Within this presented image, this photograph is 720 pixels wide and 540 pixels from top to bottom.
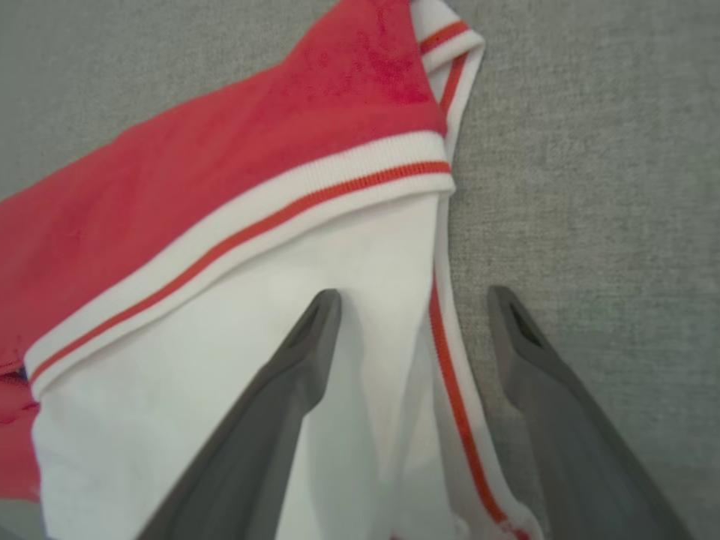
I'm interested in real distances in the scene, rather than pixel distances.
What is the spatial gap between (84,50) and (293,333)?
19.7 cm

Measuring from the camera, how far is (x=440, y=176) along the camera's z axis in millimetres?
92

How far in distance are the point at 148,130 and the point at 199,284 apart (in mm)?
71

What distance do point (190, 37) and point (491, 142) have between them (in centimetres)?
13.1

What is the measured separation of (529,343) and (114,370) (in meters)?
0.133

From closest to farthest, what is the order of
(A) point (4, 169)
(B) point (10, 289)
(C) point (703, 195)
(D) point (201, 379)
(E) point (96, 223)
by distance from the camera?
(C) point (703, 195) < (D) point (201, 379) < (E) point (96, 223) < (B) point (10, 289) < (A) point (4, 169)

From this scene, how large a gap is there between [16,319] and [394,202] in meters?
0.180

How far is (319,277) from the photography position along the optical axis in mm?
109

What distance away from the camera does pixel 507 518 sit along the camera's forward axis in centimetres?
9.3

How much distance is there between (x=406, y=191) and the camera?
0.093 m

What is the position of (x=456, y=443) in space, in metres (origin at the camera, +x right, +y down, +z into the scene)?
(0.026, 0.047, 0.098)

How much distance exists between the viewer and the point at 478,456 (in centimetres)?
9.6

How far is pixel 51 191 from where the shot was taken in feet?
0.550

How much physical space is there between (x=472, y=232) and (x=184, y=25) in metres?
0.147

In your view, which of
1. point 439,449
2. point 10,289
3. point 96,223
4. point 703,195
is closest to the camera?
point 703,195

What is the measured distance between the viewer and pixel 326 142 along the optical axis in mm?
101

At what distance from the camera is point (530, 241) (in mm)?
92

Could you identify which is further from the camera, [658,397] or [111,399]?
[111,399]

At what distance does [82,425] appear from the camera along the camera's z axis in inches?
5.20

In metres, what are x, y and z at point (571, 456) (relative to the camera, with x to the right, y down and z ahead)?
(0.036, 0.032, 0.060)

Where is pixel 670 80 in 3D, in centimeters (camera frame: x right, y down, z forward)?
(7.6, -4.7, 8.0)

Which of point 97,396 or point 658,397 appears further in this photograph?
point 97,396
